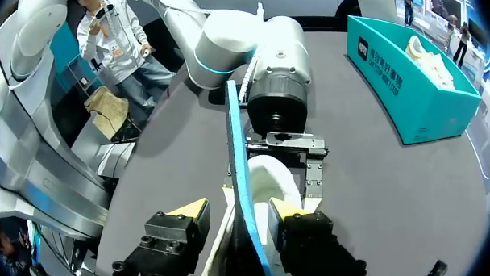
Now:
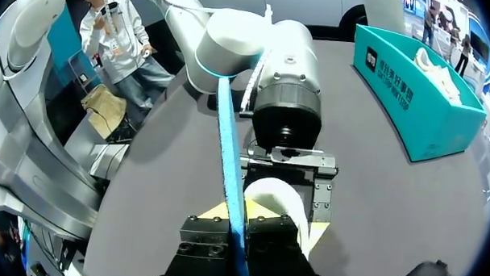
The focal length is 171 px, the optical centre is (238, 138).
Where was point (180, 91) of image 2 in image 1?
[182, 88]
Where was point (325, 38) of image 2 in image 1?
[320, 28]
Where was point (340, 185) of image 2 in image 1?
[333, 166]
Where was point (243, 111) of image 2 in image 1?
[241, 103]
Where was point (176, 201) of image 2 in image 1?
[184, 188]
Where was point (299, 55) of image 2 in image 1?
[289, 49]
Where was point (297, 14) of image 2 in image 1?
[293, 5]
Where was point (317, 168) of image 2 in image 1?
[307, 149]
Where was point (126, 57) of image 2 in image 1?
[126, 58]
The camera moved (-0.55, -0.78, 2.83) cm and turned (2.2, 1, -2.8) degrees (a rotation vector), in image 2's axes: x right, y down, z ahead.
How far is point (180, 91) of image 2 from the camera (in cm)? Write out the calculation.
Same point in image 1: (182, 88)
Lens distortion: small
With the camera's turn undone = (182, 88) rotated by (-2.2, -1, 2.8) degrees = (182, 92)
Disparity in x = 182 - 180 = 2 px, too small to triangulate
Depth by eye ~ 48.8 cm
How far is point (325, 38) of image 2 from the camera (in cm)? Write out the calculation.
Same point in image 1: (320, 28)
Lens distortion: too large to triangulate
Depth by eye ~ 189.3 cm
